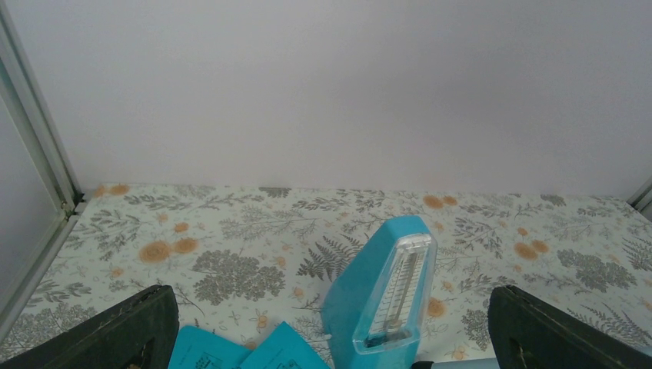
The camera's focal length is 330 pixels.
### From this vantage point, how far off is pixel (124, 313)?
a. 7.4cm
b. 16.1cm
a

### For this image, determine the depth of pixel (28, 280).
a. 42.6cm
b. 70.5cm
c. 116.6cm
a

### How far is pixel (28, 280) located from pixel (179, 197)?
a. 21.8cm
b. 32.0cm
a

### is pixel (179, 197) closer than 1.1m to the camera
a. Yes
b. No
a

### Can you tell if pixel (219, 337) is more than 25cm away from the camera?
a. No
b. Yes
b

